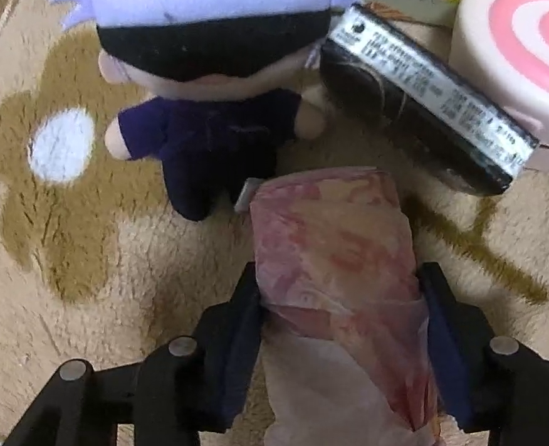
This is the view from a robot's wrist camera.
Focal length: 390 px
the spot at pixel column 449, row 240 vs the spot at pixel column 332, row 363 closest	spot at pixel column 332, row 363
viewer distance to the spot at pixel column 331, row 216 (cm)	10.5
distance from camera to the spot at pixel column 141, row 118 (cm)	10.8
the spot at pixel column 491, row 330 / the spot at pixel column 449, row 240 distance (cm)	5.3
camera-to-spot at pixel column 491, row 330 distance (cm)	7.8
distance the spot at pixel column 428, row 177 to the spot at pixel column 338, row 392 (cm)	8.0
nearer of the spot at pixel column 338, row 392 and the spot at pixel column 428, row 177	spot at pixel column 338, row 392
